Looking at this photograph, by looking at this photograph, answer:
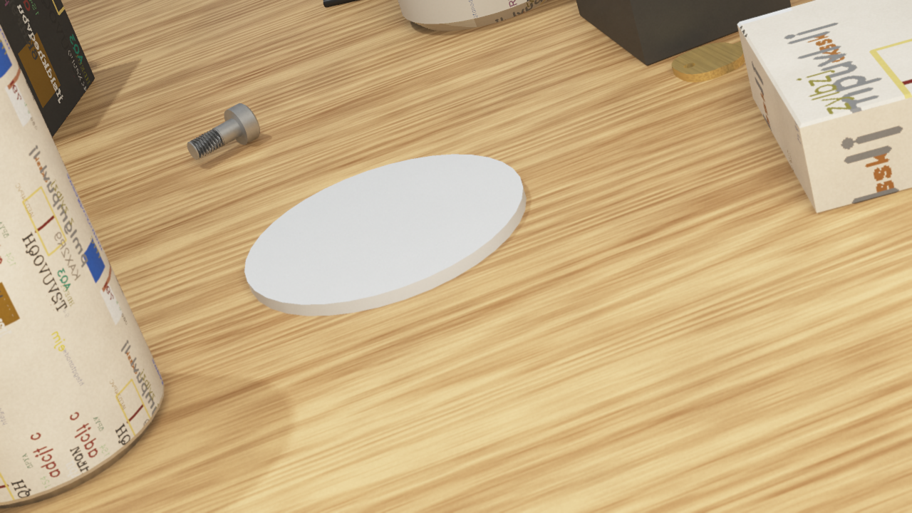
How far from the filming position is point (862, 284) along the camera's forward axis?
36.1 centimetres

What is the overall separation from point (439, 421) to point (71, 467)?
0.319 ft

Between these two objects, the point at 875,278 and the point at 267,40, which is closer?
the point at 875,278

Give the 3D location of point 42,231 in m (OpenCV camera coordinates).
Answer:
(-0.102, -0.006, 0.363)

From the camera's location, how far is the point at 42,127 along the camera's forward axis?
1.218 ft

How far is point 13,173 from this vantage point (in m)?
0.355

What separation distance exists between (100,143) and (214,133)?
0.279 ft

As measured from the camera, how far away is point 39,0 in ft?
2.189

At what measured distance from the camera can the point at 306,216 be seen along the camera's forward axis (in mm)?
484

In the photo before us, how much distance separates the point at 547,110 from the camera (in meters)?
0.513

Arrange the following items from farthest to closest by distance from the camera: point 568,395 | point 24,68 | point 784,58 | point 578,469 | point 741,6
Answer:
point 24,68 → point 741,6 → point 784,58 → point 568,395 → point 578,469

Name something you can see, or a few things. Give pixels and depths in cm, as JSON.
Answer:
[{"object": "coaster", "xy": [385, 235], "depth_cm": 45.4}]

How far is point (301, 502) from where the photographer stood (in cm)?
34.9

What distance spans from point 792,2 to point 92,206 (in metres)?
0.272

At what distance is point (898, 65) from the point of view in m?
0.398

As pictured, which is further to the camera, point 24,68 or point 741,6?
point 24,68

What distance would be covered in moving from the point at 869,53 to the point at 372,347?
0.526ft

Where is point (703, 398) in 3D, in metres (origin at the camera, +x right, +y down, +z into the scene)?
(0.057, 0.033, 0.339)
